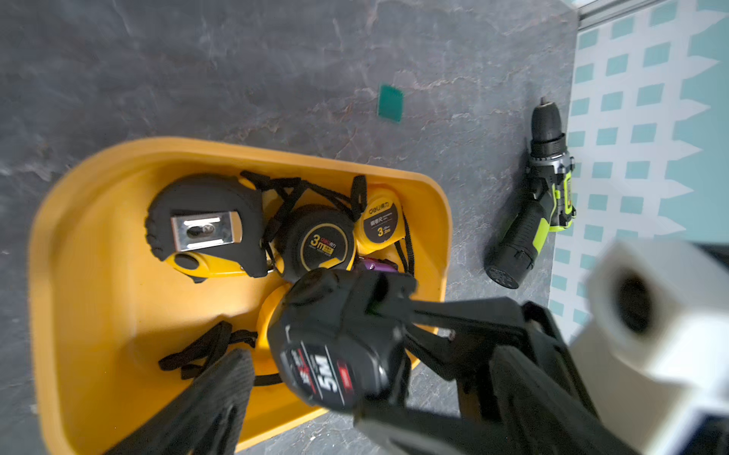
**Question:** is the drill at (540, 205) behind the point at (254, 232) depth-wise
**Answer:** Yes.

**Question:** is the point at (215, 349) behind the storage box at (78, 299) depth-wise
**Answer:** Yes.

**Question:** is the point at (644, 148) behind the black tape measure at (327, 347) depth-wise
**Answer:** Yes.

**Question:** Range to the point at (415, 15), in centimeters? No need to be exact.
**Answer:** 26 centimeters.

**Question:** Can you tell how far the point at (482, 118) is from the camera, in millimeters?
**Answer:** 336 millimeters.

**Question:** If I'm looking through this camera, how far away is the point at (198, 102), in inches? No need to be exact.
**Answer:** 7 inches.

